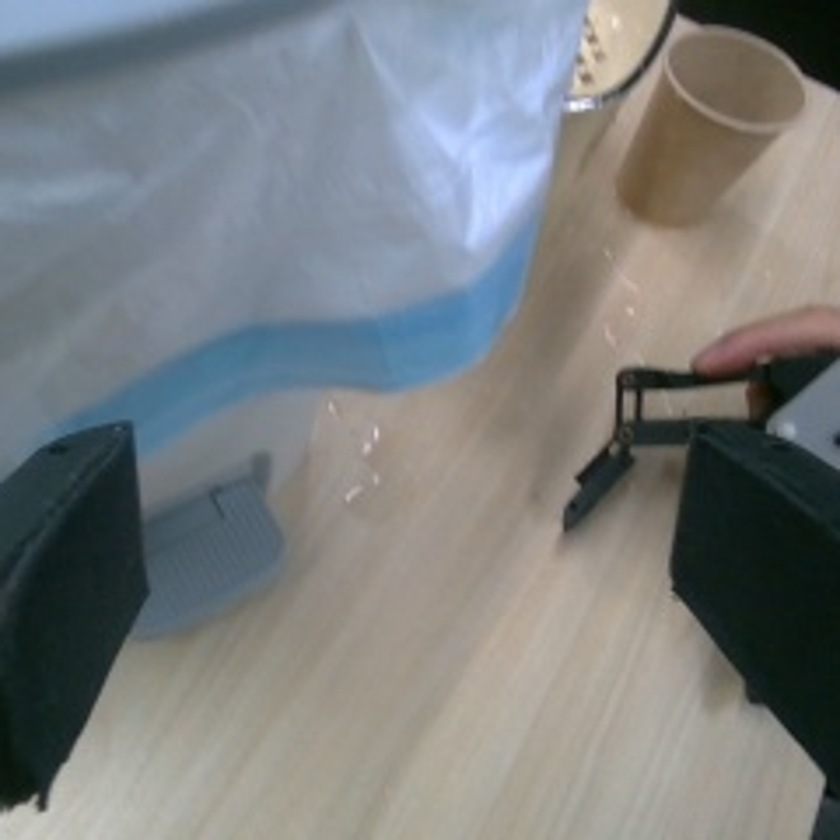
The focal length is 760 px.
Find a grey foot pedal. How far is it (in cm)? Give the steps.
Pixel: (215, 540)
Endpoints: (172, 513), (220, 610)
Size in the image = √((220 − 172)² + (610 − 513)²) = 108 px
Physical size ≈ 4.1 cm
Distance = focal length × physical size ÷ size in the image = 760 × 4.1 ÷ 108 = 28.9 cm
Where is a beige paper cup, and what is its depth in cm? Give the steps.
Pixel: (694, 152)
Endpoints: (654, 84), (744, 167)
Size in the image = √((744 − 654)² + (167 − 84)²) = 122 px
Physical size ≈ 6.1 cm
Distance = focal length × physical size ÷ size in the image = 760 × 6.1 ÷ 122 = 38.0 cm
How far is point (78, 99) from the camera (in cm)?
9.3
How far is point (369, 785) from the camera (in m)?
0.274
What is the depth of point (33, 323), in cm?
11.9
